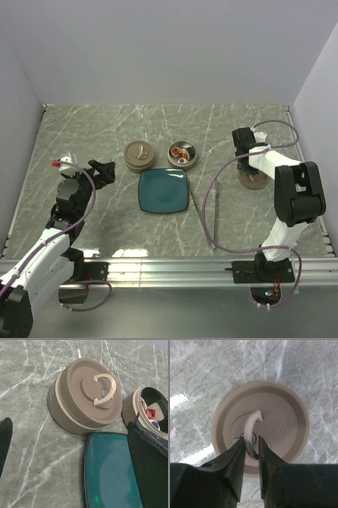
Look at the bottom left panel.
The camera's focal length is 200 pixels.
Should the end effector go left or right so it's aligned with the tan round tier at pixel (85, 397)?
right
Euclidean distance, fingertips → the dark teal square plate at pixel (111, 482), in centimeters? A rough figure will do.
approximately 21 centimeters
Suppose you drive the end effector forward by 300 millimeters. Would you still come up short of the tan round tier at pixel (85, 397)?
no
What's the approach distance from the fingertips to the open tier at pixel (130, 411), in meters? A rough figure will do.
approximately 0.16 meters
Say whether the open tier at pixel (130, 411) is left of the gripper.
no
